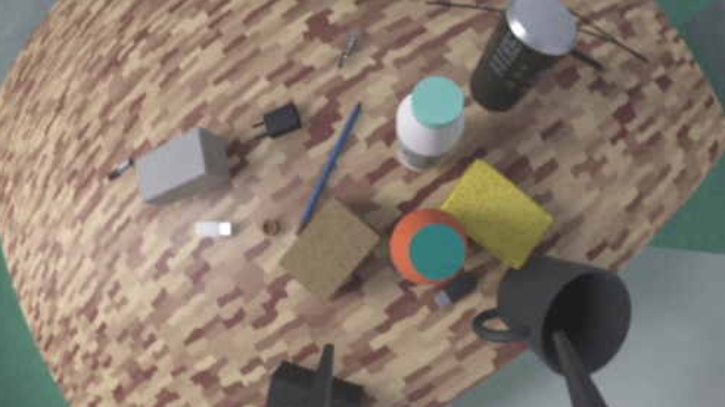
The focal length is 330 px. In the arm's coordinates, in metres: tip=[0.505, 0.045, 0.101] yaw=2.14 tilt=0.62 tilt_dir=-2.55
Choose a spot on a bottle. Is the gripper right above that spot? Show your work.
Bottle: pixel (429, 247)
Spot straight below the gripper: (421, 277)
Offset right in the image ≈ -0.005 m (as if seen from straight overhead; perspective puts the point's pixel right of the landing spot)
Offset up in the image ≈ 0.039 m
Image right, in the arm's axes = (cos(yaw), sin(yaw)) = (cos(2.14), sin(2.14)) = (-0.539, 0.842)
Image up, in the arm's axes = (-sin(yaw), cos(yaw)) = (-0.842, -0.539)
Move = offset right × image right + offset up × image up = -0.005 × (-0.539, 0.842) + 0.039 × (-0.842, -0.539) = (-0.030, -0.025) m
New position = tip + move = (0.505, 0.045) + (-0.030, -0.025) = (0.475, 0.020) m
Length of the move = √((-0.030)² + (-0.025)²) = 0.039 m
Lined up (within 0.02 m)? 0.039 ≥ 0.02, so no
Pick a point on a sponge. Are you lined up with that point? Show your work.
Sponge: pixel (497, 214)
Spot straight below the gripper: (421, 277)
Offset right in the image ≈ 0.062 m
Offset up in the image ≈ 0.058 m
Image right, in the arm's axes = (cos(yaw), sin(yaw)) = (cos(2.14), sin(2.14)) = (-0.539, 0.842)
Image up, in the arm's axes = (-sin(yaw), cos(yaw)) = (-0.842, -0.539)
Move = offset right × image right + offset up × image up = 0.062 × (-0.539, 0.842) + 0.058 × (-0.842, -0.539) = (-0.082, 0.021) m
New position = tip + move = (0.505, 0.045) + (-0.082, 0.021) = (0.423, 0.066) m
Length of the move = √((-0.082)² + 0.021²) = 0.085 m
Lined up (within 0.02 m)? 0.085 ≥ 0.02, so no
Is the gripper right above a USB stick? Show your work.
USB stick: pixel (456, 289)
Spot straight below the gripper: (421, 277)
Offset right in the image ≈ 0.032 m
Offset up in the image ≈ -0.011 m
Image right, in the arm's axes = (cos(yaw), sin(yaw)) = (cos(2.14), sin(2.14)) = (-0.539, 0.842)
Image up, in the arm's axes = (-sin(yaw), cos(yaw)) = (-0.842, -0.539)
Move = offset right × image right + offset up × image up = 0.032 × (-0.539, 0.842) + (-0.011) × (-0.842, -0.539) = (-0.008, 0.033) m
New position = tip + move = (0.505, 0.045) + (-0.008, 0.033) = (0.497, 0.078) m
Length of the move = √((-0.008)² + 0.033²) = 0.034 m
Lined up (within 0.02 m)? 0.034 ≥ 0.02, so no
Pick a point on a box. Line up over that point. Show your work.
Box: pixel (330, 248)
Spot straight below the gripper: (421, 277)
Offset right in the image ≈ -0.075 m
Offset up in the image ≈ 0.033 m
Image right, in the arm's axes = (cos(yaw), sin(yaw)) = (cos(2.14), sin(2.14)) = (-0.539, 0.842)
Image up, in the arm's axes = (-sin(yaw), cos(yaw)) = (-0.842, -0.539)
Move = offset right × image right + offset up × image up = -0.075 × (-0.539, 0.842) + 0.033 × (-0.842, -0.539) = (0.013, -0.081) m
New position = tip + move = (0.505, 0.045) + (0.013, -0.081) = (0.518, -0.036) m
Length of the move = √(0.013² + (-0.081)²) = 0.082 m
Lined up before the move (within 0.02 m)? 0.082 ≥ 0.02, so no
